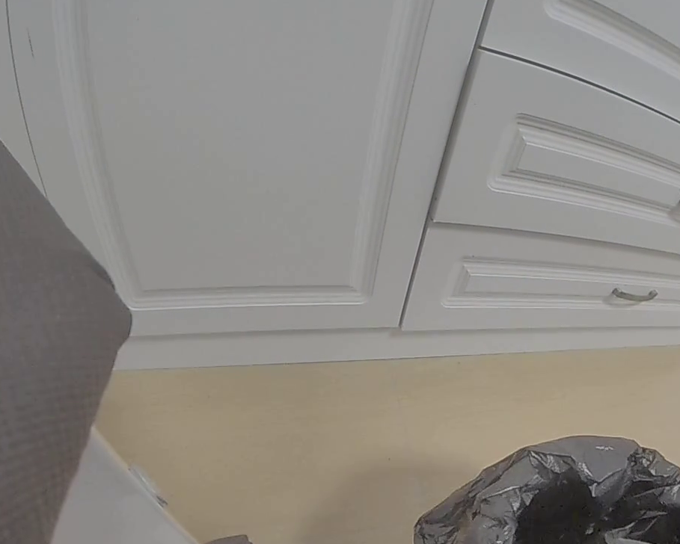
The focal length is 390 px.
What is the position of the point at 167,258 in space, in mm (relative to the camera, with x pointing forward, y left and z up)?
(434, 193, 19)

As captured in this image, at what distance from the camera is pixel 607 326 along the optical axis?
1.996 ft

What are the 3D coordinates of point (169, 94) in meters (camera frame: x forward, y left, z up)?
(0.329, 0.150, 0.156)

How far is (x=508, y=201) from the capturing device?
41.0cm

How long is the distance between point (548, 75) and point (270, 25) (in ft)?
0.812

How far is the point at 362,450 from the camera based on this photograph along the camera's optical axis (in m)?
0.475

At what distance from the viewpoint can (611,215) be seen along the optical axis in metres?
0.425

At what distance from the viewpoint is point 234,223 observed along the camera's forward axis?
41.6cm

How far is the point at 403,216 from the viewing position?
1.403ft

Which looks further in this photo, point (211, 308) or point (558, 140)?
point (211, 308)

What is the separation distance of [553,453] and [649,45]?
0.417 m

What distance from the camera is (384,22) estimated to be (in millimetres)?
306

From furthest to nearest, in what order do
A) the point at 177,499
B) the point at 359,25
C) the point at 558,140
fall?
the point at 177,499 → the point at 558,140 → the point at 359,25

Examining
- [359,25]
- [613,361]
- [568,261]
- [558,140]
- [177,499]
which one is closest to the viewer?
[359,25]

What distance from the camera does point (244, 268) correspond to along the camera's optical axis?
0.453 meters

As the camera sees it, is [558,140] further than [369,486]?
No

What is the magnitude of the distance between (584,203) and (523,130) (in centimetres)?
13.8

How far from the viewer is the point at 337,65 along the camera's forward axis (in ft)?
1.073

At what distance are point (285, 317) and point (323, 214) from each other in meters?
0.155

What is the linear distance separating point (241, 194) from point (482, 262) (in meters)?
0.297

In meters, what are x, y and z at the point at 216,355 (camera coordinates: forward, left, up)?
(0.550, 0.180, -0.114)

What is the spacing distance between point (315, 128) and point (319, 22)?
0.093m

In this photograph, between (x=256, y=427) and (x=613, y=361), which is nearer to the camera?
(x=256, y=427)
